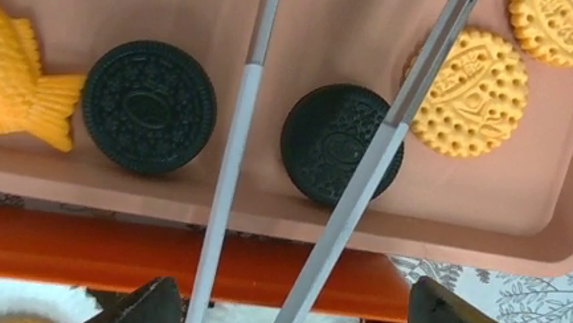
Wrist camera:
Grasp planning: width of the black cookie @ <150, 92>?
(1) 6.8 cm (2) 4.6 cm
2
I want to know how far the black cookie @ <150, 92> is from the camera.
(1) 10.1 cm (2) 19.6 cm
2
